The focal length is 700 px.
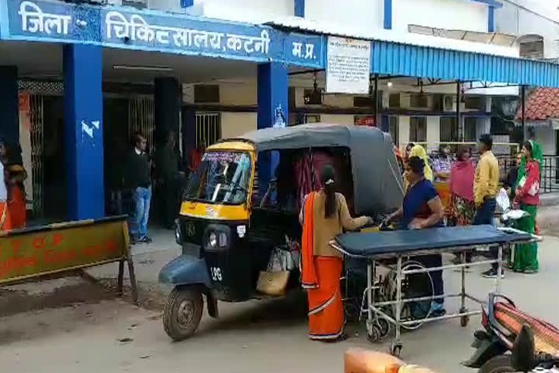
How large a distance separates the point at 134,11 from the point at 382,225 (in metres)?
4.57

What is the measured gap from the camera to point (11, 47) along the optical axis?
33.7ft

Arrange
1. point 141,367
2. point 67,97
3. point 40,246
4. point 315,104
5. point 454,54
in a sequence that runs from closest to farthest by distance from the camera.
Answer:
point 141,367 → point 40,246 → point 67,97 → point 454,54 → point 315,104

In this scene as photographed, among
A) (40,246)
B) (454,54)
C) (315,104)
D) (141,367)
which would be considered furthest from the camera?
(315,104)

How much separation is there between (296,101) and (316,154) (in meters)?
10.5

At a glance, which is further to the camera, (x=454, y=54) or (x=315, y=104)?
(x=315, y=104)

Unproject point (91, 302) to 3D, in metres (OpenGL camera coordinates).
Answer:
(-2.22, -1.37, -8.23)

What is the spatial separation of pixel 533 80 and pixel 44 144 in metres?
11.0

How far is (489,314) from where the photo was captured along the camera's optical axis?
4.87m

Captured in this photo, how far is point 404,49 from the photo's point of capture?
12861 mm

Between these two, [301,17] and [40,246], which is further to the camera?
[301,17]

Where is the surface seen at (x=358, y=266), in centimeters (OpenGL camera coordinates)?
(80, -81, -707)

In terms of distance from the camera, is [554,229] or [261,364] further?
[554,229]

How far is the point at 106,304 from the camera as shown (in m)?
8.12

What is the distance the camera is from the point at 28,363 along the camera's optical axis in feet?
20.0

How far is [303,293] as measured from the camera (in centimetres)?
835

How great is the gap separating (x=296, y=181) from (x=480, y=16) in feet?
44.3

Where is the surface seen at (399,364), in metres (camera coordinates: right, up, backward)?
(0.54, -0.80, -3.12)

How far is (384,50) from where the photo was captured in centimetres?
1249

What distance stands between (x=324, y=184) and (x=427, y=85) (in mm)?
12799

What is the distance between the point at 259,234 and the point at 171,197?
6014 millimetres

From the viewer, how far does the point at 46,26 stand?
28.3ft

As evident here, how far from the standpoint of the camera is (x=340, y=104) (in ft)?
63.1
